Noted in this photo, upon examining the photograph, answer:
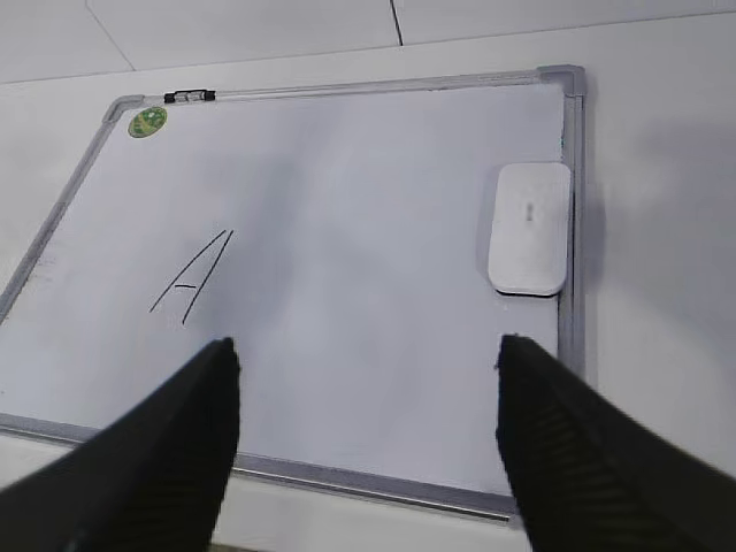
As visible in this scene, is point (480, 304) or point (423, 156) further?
point (423, 156)

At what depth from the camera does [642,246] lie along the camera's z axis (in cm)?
47.3

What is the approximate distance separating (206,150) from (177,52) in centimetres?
20.4

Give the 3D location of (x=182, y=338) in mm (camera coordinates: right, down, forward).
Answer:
(-180, 80, 541)

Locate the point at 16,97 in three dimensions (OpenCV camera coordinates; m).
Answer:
(-0.540, -0.241, 0.867)

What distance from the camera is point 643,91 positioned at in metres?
0.565

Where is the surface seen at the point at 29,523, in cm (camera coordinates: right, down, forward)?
(-3.7, 2.9, 6.1)

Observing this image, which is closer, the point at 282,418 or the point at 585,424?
the point at 585,424

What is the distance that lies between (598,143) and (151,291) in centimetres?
46.9

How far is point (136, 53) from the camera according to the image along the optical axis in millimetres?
810

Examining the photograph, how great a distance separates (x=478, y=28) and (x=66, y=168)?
549 millimetres

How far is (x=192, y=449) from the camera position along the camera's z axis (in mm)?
92

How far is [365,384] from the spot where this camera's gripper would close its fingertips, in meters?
0.352

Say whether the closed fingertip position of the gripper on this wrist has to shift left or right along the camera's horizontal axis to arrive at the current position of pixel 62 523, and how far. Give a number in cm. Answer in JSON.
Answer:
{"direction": "left", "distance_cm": 3.2}

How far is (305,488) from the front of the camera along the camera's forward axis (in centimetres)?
43.2

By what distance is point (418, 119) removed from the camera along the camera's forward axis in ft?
2.034

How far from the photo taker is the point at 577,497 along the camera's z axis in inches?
3.17

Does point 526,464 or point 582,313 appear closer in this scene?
point 526,464

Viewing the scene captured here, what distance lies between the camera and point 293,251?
0.562 m

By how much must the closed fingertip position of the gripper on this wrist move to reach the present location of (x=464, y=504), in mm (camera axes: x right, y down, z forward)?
(66, 148, 274)

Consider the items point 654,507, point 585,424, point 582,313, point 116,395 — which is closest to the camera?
point 654,507

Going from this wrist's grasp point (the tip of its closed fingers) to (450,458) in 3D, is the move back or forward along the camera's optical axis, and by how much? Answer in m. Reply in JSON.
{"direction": "forward", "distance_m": 0.294}

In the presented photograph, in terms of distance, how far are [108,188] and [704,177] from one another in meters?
0.640

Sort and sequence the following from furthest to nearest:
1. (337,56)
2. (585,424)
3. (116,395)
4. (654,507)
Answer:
(337,56) → (116,395) → (585,424) → (654,507)

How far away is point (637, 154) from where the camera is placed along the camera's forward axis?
20.70 inches

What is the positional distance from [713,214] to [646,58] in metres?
0.206

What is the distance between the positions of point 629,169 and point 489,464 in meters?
0.296
